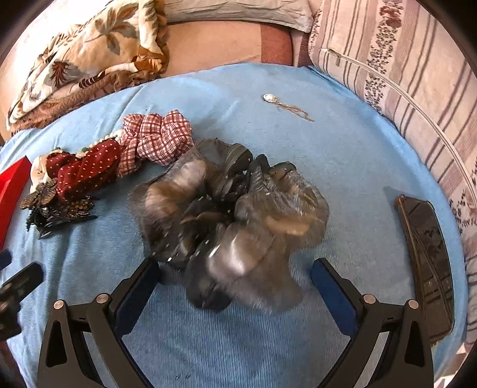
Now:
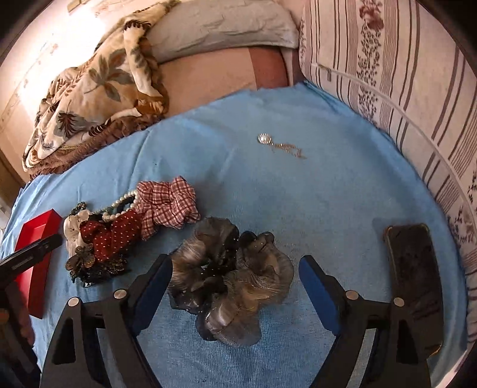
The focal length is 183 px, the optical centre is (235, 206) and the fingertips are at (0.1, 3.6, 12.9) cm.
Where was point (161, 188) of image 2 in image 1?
[152, 119]
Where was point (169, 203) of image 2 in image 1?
[159, 134]
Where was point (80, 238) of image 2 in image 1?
[45, 174]
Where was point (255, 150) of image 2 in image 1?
[259, 106]
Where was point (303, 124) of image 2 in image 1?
[309, 95]
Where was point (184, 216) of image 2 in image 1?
[178, 145]
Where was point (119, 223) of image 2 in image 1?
[94, 153]
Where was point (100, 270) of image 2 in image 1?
[59, 212]
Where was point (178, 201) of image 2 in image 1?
[172, 129]
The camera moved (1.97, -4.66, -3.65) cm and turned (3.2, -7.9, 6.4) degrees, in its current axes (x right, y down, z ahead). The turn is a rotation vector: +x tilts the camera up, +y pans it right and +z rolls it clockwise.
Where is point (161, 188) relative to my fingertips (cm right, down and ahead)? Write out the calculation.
Same point in image 1: (152, 119)
Lens distortion: too large to triangulate
Depth ≈ 20.2 cm
Right of the camera ≈ -8.7 cm
Down from the camera ≈ -2.1 cm
From the fingertips = (right, down, depth) - fingertips = (-8.7, -2.1, 20.2) - (0.1, 3.6, 12.9) = (-8.8, -5.7, 7.3) cm
Would the fingertips close on that exact spot? no
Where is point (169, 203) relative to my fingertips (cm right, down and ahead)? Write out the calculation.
Same point in image 1: (159, 134)
Lens distortion: too large to triangulate
Depth ≈ 20.3 cm
Right of the camera ≈ -7.7 cm
Down from the camera ≈ -0.3 cm
From the fingertips = (right, down, depth) - fingertips = (-7.7, -0.3, 20.3) - (0.1, 3.6, 12.9) = (-7.8, -3.9, 7.4) cm
Would the fingertips close on that exact spot? no
